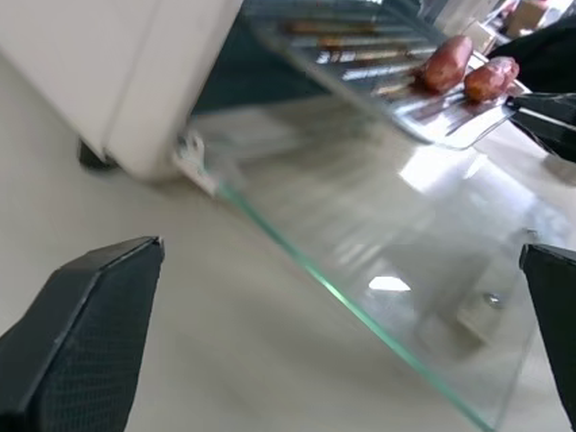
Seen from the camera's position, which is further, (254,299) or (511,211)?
(511,211)

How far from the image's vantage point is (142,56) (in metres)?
0.200

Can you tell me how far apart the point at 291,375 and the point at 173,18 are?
0.462 feet

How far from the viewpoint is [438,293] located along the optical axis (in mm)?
291

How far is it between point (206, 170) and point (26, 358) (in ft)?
0.515

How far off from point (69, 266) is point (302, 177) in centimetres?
24.7

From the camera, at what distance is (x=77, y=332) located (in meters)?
0.067

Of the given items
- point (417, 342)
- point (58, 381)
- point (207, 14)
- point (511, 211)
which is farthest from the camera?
point (511, 211)

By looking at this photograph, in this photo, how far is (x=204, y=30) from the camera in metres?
0.183

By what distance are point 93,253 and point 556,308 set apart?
0.255 feet

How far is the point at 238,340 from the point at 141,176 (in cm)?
8.1

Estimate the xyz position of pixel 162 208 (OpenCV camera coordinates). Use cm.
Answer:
(-5.7, -0.3, 24.5)

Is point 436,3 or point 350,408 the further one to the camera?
point 436,3

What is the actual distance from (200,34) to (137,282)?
120 millimetres

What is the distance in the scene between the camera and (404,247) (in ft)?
1.038

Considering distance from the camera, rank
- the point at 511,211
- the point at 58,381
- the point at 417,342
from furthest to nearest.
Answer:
the point at 511,211, the point at 417,342, the point at 58,381

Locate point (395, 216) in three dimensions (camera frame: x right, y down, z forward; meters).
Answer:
(0.069, 0.000, 0.340)

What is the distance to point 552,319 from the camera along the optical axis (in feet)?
0.296

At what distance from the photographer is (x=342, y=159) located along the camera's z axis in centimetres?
36.1

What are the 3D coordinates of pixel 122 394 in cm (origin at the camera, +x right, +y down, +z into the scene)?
(-2.5, 2.7, 8.1)

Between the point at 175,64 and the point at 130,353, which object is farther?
the point at 175,64

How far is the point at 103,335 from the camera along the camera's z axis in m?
0.074

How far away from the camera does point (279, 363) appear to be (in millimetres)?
212
